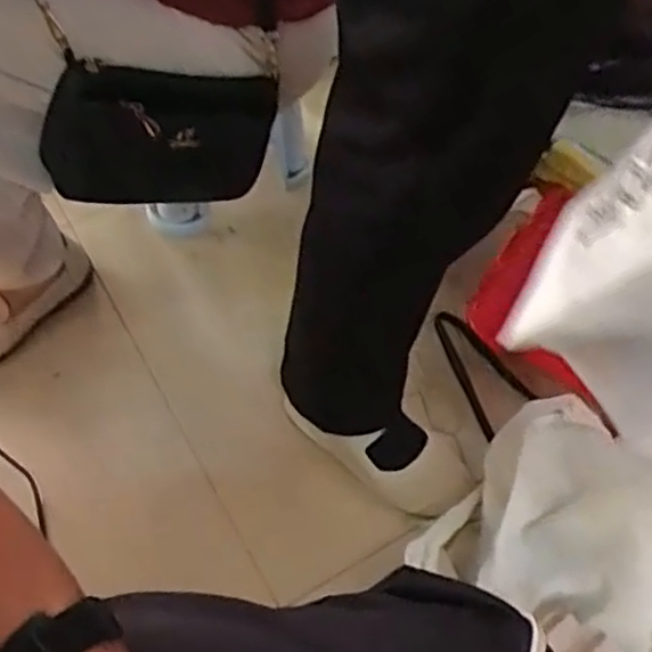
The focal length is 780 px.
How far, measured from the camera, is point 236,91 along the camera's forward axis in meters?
0.792

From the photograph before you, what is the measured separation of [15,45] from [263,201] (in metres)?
0.471

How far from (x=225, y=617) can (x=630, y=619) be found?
42.9cm

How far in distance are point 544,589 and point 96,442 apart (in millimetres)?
557

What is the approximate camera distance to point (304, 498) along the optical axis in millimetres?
924

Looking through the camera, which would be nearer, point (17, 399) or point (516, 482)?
point (516, 482)

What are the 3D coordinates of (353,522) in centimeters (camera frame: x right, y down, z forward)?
(3.2, 22.5, 89.9)

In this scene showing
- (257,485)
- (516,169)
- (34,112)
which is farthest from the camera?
(257,485)

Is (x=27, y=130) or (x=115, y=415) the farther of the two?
(x=115, y=415)

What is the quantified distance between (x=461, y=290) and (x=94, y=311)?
489mm

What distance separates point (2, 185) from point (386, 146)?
0.442 metres

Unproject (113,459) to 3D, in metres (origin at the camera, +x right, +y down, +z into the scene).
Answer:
(-0.262, 0.165, 0.977)

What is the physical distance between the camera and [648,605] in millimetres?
701

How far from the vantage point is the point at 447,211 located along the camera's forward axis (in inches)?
21.77

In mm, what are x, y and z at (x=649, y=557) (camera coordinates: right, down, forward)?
(300, 215, 725)

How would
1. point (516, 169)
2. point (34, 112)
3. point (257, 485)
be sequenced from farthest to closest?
1. point (257, 485)
2. point (34, 112)
3. point (516, 169)

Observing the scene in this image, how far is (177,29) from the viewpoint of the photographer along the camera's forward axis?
78.3cm

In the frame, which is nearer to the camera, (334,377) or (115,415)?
(334,377)

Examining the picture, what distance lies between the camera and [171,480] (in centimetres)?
97.0

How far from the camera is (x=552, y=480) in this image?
79.5 centimetres

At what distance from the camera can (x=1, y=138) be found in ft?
2.421

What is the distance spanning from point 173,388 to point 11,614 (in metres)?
0.647

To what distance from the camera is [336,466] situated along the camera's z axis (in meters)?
0.912
